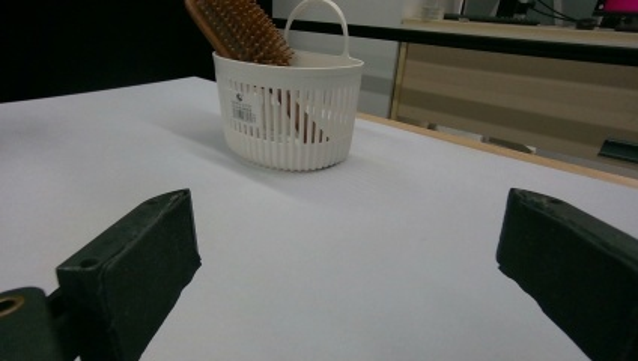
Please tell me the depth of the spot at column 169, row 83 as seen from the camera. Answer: It's roughly 0.640 m from the lens.
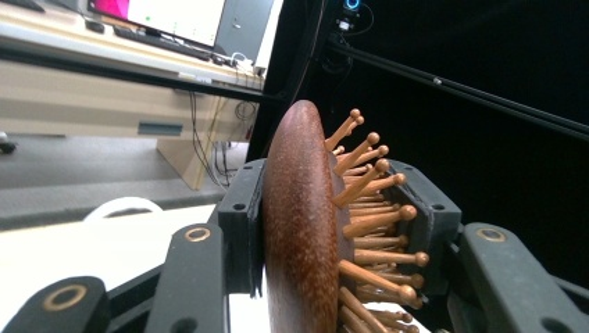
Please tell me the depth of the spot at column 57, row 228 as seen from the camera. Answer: It's roughly 0.435 m from the lens.
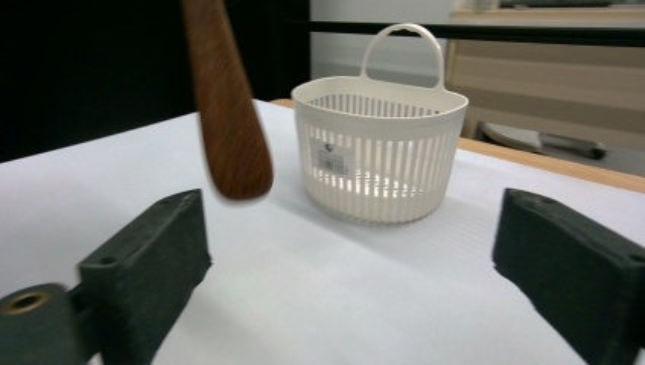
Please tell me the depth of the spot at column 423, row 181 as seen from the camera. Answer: It's roughly 0.279 m from the lens.
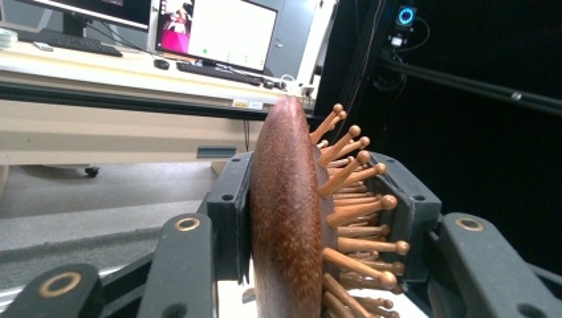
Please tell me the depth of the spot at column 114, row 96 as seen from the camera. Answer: It's roughly 0.852 m from the lens.
